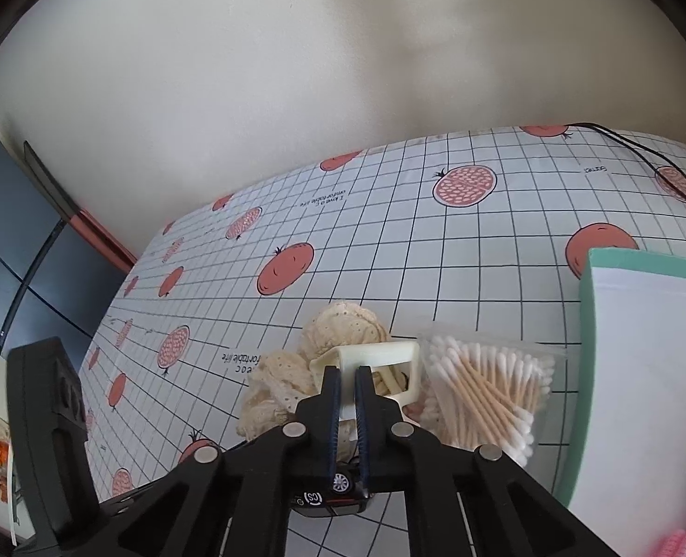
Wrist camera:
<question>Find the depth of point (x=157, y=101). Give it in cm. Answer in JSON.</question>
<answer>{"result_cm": 46.3}</answer>
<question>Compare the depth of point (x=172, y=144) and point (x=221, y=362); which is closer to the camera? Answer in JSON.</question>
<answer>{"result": "point (x=221, y=362)"}</answer>
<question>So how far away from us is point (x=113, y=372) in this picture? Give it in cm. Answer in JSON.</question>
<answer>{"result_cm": 37.9}</answer>
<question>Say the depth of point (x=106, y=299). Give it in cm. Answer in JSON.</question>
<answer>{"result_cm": 117.8}</answer>
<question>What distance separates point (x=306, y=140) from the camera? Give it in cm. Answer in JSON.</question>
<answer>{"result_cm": 47.6}</answer>
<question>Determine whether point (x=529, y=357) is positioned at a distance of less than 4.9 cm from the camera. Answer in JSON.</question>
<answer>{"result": false}</answer>
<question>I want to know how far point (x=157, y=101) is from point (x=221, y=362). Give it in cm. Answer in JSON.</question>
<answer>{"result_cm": 62.3}</answer>
